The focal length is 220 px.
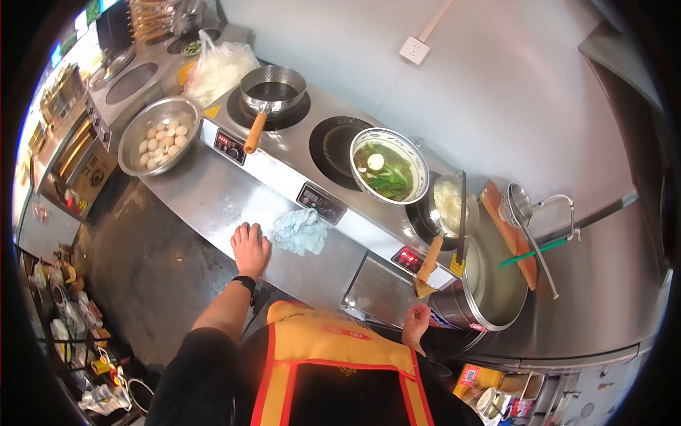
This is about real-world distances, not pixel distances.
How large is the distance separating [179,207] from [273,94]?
476mm

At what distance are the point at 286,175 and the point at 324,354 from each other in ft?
1.562

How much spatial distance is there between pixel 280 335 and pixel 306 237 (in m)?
0.384

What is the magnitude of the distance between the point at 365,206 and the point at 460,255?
0.311m

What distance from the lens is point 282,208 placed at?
65.1 centimetres

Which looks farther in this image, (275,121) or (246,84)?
(275,121)

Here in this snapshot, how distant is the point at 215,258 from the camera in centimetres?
119.2

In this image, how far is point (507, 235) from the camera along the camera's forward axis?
88.6cm

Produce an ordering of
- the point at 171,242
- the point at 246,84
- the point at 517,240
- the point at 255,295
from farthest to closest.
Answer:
the point at 171,242 → the point at 517,240 → the point at 246,84 → the point at 255,295

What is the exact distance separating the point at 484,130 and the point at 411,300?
0.849m

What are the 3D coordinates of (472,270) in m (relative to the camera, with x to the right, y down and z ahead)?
(0.786, 0.347, 1.153)

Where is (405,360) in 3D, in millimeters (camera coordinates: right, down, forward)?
(88, 215, 262)

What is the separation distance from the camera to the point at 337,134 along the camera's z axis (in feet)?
2.171

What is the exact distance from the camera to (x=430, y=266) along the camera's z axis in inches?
19.43

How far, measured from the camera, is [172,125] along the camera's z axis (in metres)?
0.565

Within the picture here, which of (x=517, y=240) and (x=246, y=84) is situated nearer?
(x=246, y=84)

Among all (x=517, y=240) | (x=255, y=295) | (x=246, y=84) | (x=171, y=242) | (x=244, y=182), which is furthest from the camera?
(x=171, y=242)

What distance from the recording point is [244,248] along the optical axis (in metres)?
0.536

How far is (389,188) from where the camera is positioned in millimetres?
563

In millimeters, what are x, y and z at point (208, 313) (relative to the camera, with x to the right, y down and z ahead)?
(-249, 181, 309)

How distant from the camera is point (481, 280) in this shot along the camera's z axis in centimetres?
119.4

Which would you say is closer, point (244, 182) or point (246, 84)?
point (246, 84)

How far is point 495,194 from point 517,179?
0.692ft
